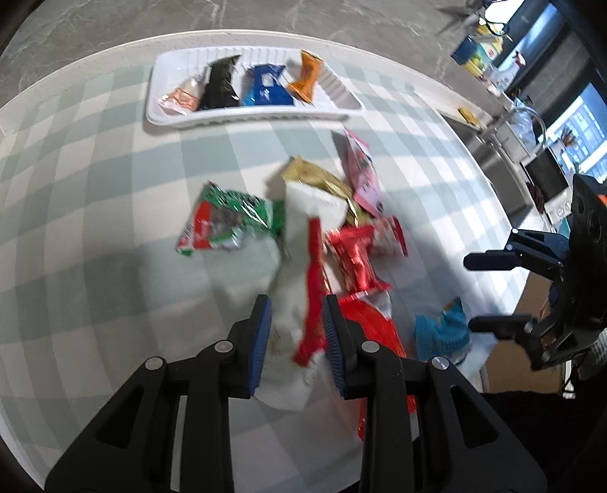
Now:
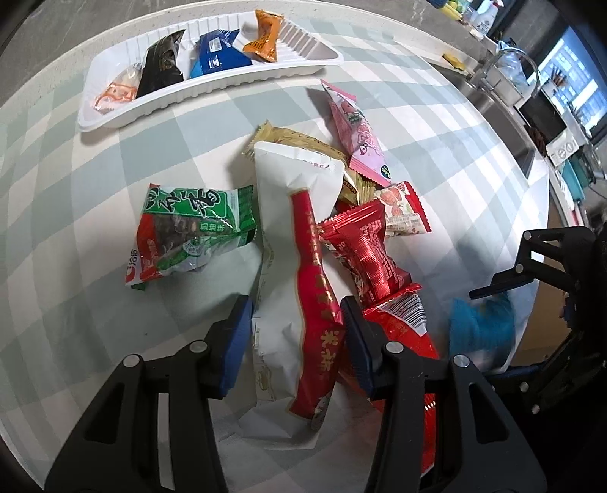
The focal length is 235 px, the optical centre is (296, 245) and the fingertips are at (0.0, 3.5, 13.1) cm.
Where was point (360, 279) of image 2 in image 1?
[349, 276]
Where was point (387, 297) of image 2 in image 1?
[366, 290]
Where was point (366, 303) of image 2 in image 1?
[351, 293]
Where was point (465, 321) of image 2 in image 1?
[428, 331]
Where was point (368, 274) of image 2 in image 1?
[355, 271]
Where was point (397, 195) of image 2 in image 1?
[385, 225]
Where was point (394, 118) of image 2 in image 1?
[397, 165]
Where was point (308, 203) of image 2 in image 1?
[318, 226]
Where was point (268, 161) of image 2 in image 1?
[295, 195]
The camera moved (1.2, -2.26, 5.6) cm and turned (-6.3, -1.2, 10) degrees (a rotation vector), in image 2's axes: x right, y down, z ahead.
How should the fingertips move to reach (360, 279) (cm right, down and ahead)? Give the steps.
Match in image 1: (349, 276)
Lens distortion: small
Without the rotation = (349, 276) rotated by (6.3, 1.2, -10) degrees = (356, 240)
Shift in y = 240 - 279 = -39 px
Pixels from centre = 240 - 245 = -5 px
Depth = (focal length * move down - pixels from centre * move ahead) / shift = (235 * (-2.26) - (-5) * 5.6) / (-39) = (-531.1 - (-28)) / (-39) = -503.1 / (-39) = 12.9 cm
Right of the camera ≈ 3.7 cm
Down from the camera ≈ 1.9 cm
Offset = (right, down, depth) - fingertips = (3.7, 1.9, 12.9) - (0.0, 3.5, 13.1) = (3.7, -1.6, -0.2) cm
Between the fingers? maybe
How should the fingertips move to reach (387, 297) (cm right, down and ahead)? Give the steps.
Match in image 1: (366, 290)
Lens distortion: small
Without the rotation = (366, 290) rotated by (6.3, 1.2, -10) degrees = (375, 251)
Shift in y = 251 - 297 = -46 px
Pixels from centre = 251 - 245 = 6 px
Depth = (focal length * move down - pixels from centre * move ahead) / shift = (235 * (-2.26) - 6 * 5.6) / (-46) = (-531.1 - 33.6) / (-46) = -564.7 / (-46) = 12.3 cm
Right of the camera ≈ 5.1 cm
Down from the camera ≈ 2.9 cm
Offset = (right, down, depth) - fingertips = (5.1, 2.9, 12.3) - (0.0, 3.5, 13.1) = (5.1, -0.6, -0.8) cm
Between the fingers? no
